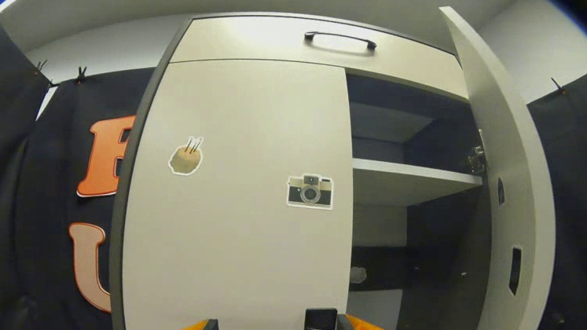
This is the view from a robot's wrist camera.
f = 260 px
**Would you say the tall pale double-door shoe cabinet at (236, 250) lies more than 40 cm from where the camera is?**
Nope.

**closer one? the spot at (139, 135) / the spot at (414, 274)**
That's the spot at (139, 135).

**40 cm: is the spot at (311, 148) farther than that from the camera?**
Nope.

